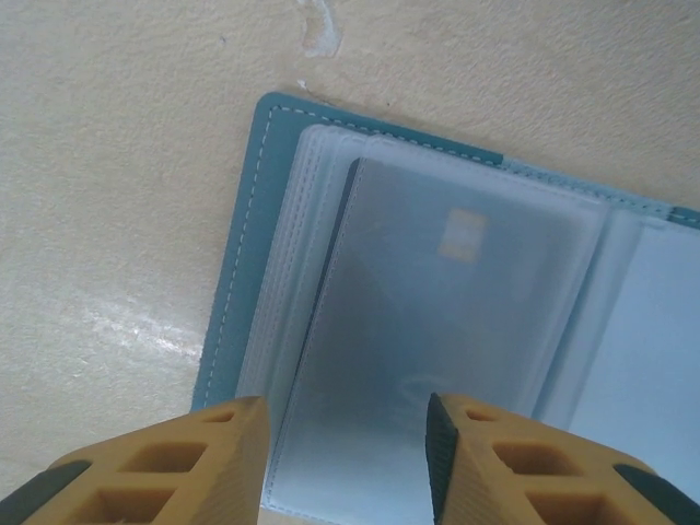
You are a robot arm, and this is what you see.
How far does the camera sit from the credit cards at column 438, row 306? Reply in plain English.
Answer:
The depth is 100 millimeters.
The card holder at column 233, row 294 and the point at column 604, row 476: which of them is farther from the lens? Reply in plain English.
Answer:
Farther: the card holder at column 233, row 294
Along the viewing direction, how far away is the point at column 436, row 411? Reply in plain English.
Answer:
Close to 87 millimeters.
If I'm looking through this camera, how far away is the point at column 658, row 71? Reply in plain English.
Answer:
Estimated at 102 millimeters.
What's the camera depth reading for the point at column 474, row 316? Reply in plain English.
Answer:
Estimated at 101 millimeters.
